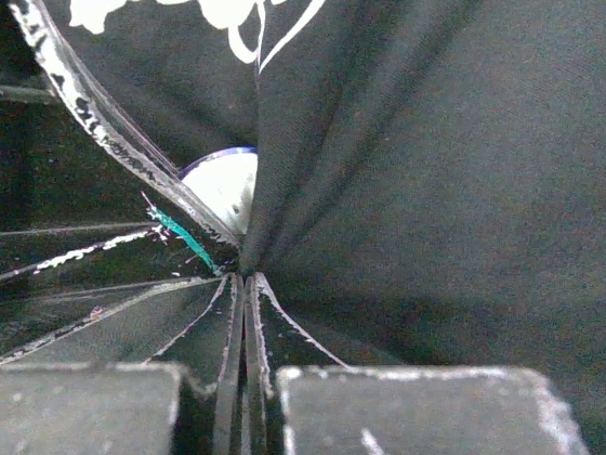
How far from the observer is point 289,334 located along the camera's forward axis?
9.4 cm

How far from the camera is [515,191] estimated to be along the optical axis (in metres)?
0.145

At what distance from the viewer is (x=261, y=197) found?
14.4cm

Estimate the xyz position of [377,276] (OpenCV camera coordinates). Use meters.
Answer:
(0.022, 0.015, 0.149)

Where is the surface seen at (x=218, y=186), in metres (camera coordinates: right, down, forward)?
(-0.028, -0.013, 0.149)

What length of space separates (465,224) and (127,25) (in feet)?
0.429

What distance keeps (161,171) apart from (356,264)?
71 millimetres

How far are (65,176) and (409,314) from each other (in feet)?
0.348

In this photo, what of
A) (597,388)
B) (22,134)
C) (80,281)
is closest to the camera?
(22,134)

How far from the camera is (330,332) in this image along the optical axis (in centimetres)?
15.2

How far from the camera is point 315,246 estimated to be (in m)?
0.150

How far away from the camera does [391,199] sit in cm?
14.9

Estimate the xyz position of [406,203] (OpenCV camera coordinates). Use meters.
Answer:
(0.031, -0.007, 0.148)

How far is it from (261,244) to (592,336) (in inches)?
3.91

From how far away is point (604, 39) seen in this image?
141mm

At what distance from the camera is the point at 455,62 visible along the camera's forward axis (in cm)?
14.6

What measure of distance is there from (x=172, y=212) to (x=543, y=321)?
0.111 m

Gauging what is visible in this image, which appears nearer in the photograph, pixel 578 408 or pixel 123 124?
pixel 123 124

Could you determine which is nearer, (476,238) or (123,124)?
(123,124)

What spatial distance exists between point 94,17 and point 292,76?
8.1 centimetres

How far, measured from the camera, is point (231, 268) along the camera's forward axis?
0.148 metres

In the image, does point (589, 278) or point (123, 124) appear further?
point (589, 278)

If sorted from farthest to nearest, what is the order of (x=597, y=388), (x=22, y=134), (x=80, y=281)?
(x=597, y=388) → (x=80, y=281) → (x=22, y=134)
